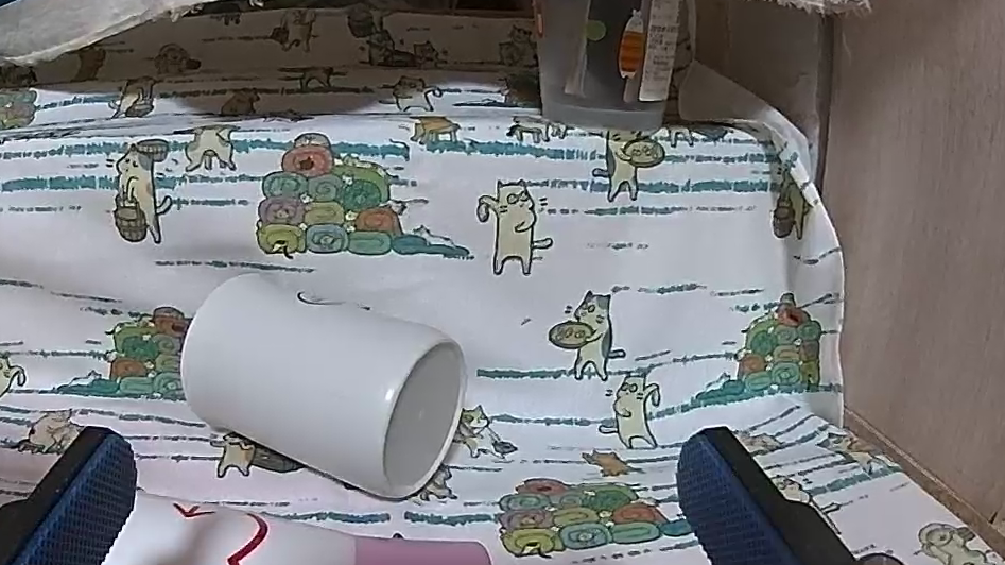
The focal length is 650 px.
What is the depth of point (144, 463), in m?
0.293
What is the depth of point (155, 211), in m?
0.324
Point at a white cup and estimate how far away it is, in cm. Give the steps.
Position in the image: (259, 342)
Edge pixels: (185, 338), (455, 428)
Size in pixels = √((455 − 185)² + (428 − 338)²) = 285 px
Real size ≈ 13.3 cm
Depth = focal length × real size / size in pixels = 650 × 13.3 / 285 = 30.3 cm
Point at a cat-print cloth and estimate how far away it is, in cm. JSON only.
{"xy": [630, 294], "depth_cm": 36.7}
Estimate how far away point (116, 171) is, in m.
0.318
